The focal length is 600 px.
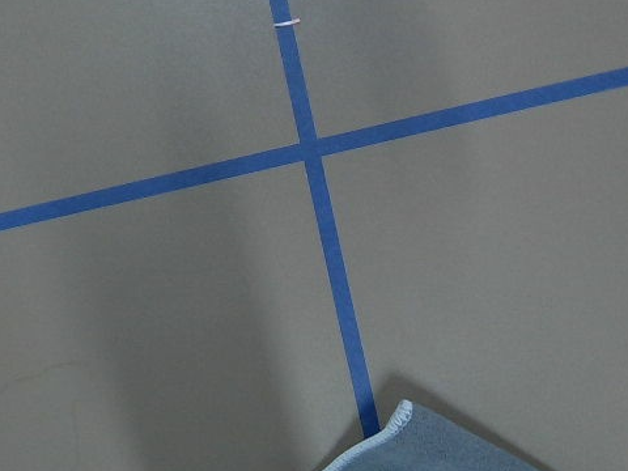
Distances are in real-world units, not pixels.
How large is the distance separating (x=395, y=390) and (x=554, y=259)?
0.376 feet

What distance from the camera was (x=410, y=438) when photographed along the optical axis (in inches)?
12.75

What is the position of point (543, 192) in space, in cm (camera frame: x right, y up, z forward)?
(12.7, 2.4, 33.5)

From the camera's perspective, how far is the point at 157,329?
0.349 m

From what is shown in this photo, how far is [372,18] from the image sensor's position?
340mm

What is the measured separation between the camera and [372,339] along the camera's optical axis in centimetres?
34.2

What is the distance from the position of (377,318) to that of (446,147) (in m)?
0.104

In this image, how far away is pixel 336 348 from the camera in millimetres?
343

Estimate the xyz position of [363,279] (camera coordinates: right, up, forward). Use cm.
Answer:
(2.8, -2.5, 34.2)

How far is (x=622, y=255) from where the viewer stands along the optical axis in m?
0.333

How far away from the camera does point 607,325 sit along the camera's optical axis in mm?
334

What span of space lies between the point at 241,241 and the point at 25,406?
161 mm

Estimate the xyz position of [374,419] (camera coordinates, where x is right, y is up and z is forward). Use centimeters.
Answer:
(3.5, -10.5, 34.5)

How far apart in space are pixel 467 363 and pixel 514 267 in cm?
6.0

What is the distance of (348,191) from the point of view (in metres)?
0.342

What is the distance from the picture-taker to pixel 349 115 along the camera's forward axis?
0.341 m

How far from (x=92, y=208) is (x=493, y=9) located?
0.253 m

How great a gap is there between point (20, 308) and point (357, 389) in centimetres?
20.2
